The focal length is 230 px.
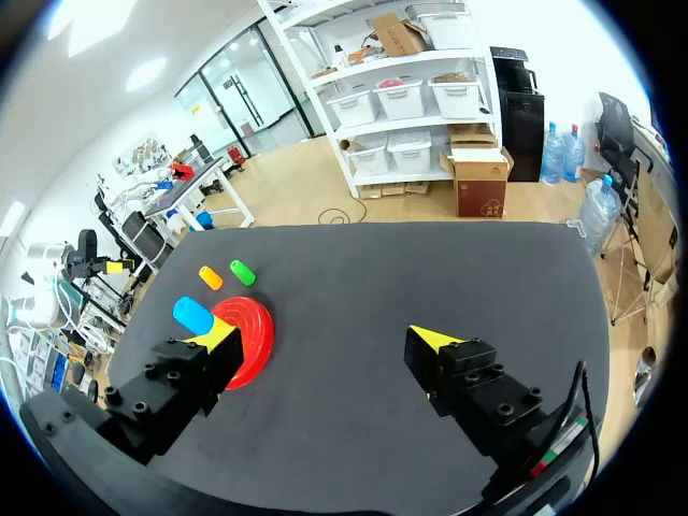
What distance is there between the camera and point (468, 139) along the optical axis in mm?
1077

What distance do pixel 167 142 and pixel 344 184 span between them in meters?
4.265

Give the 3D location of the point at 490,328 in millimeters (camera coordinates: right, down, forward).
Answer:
(196, 95, 218)

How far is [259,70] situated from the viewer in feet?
10.128

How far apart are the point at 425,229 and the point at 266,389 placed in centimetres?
35.9

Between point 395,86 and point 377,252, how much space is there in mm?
1212

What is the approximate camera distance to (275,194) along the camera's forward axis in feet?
7.979

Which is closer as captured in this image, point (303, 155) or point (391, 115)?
point (391, 115)

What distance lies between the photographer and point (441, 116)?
3.445 feet

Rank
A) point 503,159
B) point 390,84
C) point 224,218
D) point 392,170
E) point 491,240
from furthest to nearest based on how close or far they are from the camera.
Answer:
point 224,218 > point 392,170 > point 390,84 > point 503,159 > point 491,240

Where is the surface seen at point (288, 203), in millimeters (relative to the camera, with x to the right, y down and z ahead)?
(-418, -467, 2161)

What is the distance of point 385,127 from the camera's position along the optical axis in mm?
1244

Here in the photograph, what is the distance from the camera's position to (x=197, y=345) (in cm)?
7.1

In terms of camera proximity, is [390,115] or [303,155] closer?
[390,115]

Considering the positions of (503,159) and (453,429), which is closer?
(453,429)

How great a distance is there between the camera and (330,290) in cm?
35.9

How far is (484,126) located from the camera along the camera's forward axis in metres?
1.081

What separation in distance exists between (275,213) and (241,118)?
3181 millimetres

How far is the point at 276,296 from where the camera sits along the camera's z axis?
0.397 meters

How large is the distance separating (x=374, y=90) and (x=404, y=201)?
81.1cm

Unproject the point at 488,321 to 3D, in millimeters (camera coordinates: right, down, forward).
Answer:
(196, 88, 225)

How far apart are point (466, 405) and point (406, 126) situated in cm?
146.1

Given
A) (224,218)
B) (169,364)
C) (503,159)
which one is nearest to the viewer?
(169,364)
